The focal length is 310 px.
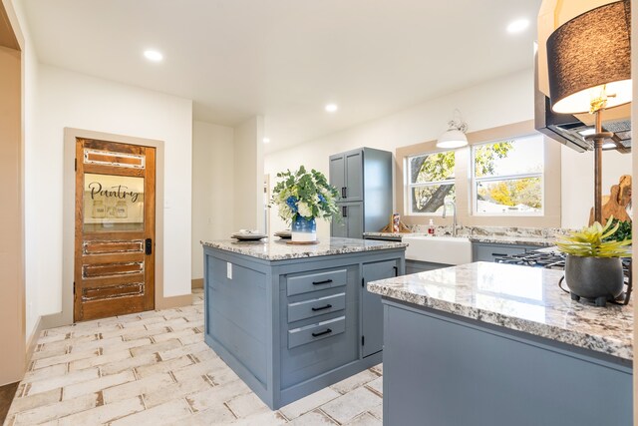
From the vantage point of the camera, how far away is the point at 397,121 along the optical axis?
4.93 m

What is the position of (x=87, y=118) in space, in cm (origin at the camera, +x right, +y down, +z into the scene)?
(-274, -112, 367)

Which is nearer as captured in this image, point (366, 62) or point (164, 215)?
point (366, 62)

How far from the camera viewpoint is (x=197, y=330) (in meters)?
3.28

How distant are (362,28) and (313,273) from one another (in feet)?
7.28

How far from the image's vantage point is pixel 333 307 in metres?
2.19

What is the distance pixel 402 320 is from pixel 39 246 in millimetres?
3996

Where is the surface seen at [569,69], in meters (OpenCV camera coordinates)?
(0.66, -0.38, 0.81)

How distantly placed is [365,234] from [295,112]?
2.24 metres

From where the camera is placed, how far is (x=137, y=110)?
3.99 m

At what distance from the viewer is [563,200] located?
127 inches

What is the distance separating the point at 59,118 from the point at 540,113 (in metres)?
4.49

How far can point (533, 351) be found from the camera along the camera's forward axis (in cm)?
75

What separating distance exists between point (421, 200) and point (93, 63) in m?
4.50

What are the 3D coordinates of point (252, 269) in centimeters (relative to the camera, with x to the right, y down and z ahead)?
(-45, 39, 212)

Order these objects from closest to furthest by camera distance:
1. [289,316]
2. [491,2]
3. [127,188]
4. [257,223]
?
1. [289,316]
2. [491,2]
3. [127,188]
4. [257,223]

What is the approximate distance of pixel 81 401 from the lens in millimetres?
2004

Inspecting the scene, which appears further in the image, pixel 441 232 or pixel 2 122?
pixel 441 232

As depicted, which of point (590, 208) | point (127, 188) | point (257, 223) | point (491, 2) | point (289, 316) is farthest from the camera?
point (257, 223)

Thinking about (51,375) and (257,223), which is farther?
(257,223)

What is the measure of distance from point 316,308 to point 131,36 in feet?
9.78

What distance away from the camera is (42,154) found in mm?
3383

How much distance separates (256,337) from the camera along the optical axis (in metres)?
2.09
